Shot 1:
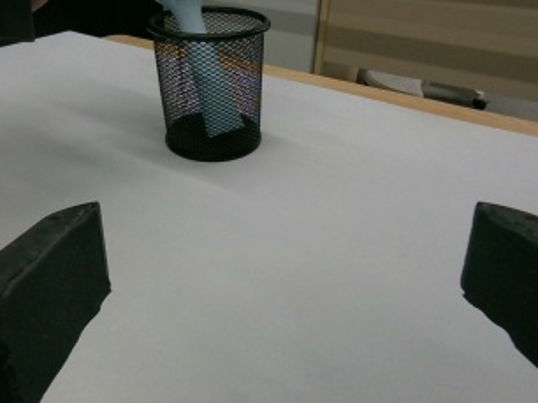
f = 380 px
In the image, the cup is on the left.
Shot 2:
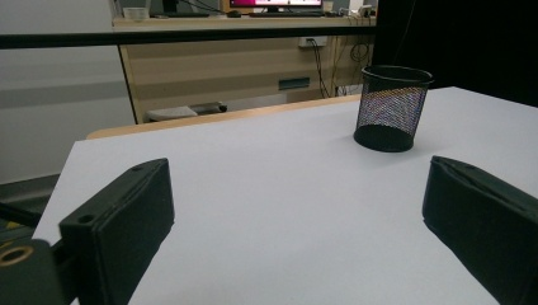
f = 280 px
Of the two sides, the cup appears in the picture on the right.
